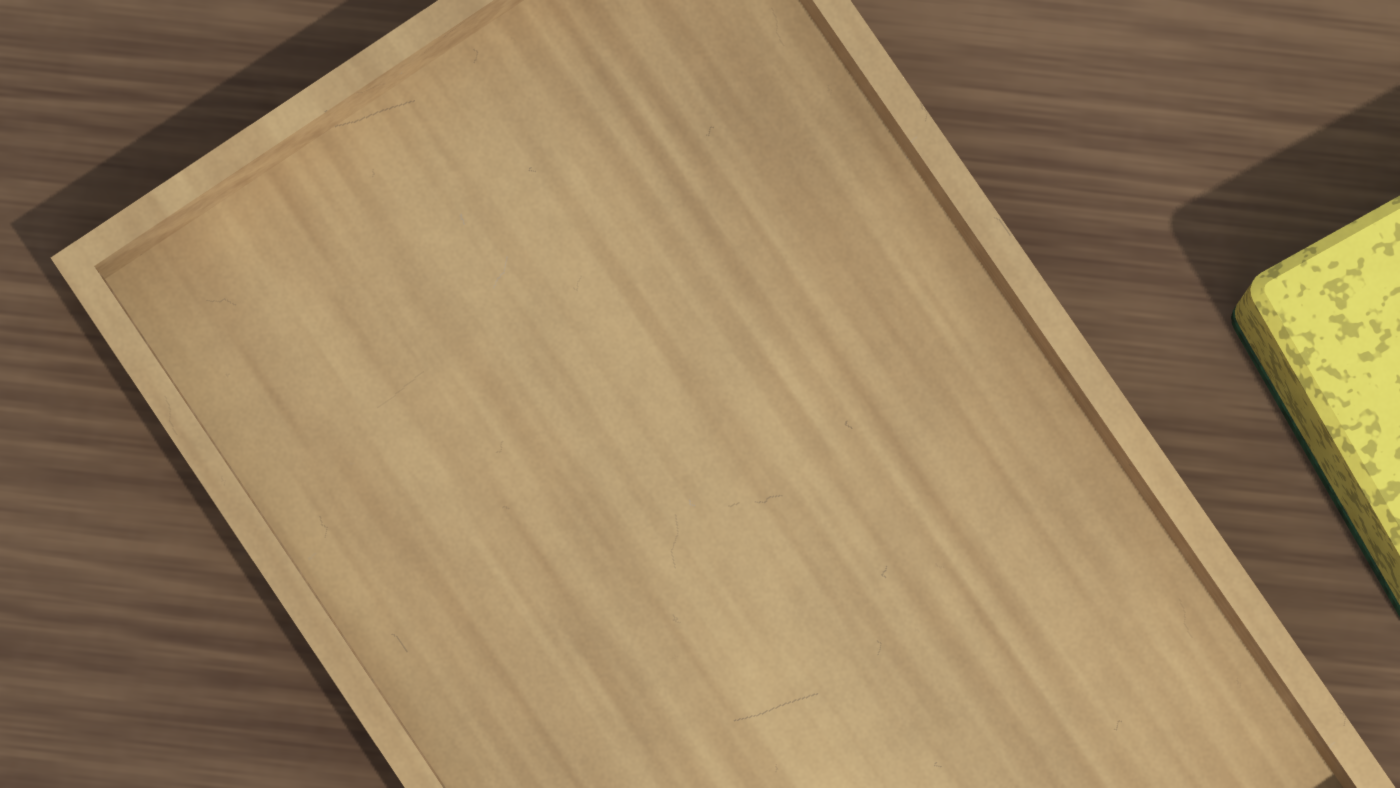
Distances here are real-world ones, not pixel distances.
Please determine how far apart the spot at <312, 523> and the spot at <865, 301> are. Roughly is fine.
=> approx. 10 centimetres
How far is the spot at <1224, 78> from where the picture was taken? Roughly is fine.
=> approx. 88 centimetres
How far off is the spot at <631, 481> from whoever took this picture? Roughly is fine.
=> approx. 87 centimetres
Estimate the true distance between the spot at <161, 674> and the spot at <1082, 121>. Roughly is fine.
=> approx. 18 centimetres
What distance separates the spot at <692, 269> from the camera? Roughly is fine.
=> approx. 87 centimetres
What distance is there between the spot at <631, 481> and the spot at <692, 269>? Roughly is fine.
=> approx. 4 centimetres
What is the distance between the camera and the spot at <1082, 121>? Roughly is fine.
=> approx. 88 centimetres
